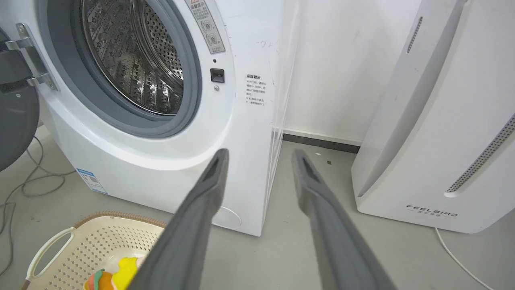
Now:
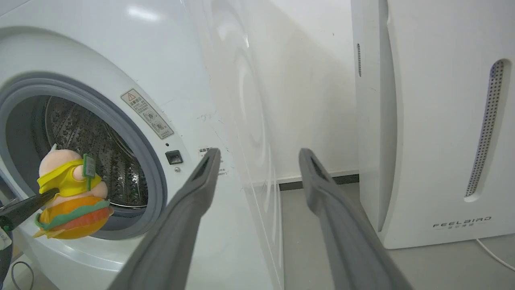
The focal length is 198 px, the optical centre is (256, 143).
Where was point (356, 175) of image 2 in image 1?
[357, 147]
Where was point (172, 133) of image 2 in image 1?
[223, 50]
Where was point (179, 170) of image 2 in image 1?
[218, 89]
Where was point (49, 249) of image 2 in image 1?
[71, 128]
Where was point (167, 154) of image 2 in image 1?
[212, 70]
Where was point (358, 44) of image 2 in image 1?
[421, 17]
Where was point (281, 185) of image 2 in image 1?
[284, 135]
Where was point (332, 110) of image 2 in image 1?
[361, 78]
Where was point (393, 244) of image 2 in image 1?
[365, 210]
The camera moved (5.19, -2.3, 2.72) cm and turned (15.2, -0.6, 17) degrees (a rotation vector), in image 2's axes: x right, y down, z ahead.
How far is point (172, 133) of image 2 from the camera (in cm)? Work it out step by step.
Same point in image 1: (223, 50)
Lens distortion: small
Without the rotation = (223, 50) rotated by (-15.2, 0.6, -17) degrees = (211, 120)
Parallax in x = 211 - 172 = 39 px
Pixels from centre = 211 - 256 = -45 px
Depth = (focal length * move right - pixels from centre * move ahead) / parallax = (198 * 5.19 - (-45) * 2.72) / 39 = (1027.62 - (-122.4)) / 39 = 1150.02 / 39 = 29.5 cm
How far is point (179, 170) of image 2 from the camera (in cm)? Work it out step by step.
Same point in image 1: (218, 89)
Lens distortion: small
Without the rotation = (218, 89) rotated by (-15.2, 0.6, -17) degrees = (215, 155)
Parallax in x = 215 - 179 = 36 px
Pixels from centre = 215 - 256 = -41 px
Depth = (focal length * move right - pixels from centre * move ahead) / parallax = (198 * 5.19 - (-41) * 2.72) / 36 = (1027.62 - (-111.52)) / 36 = 1139.14 / 36 = 31.6 cm
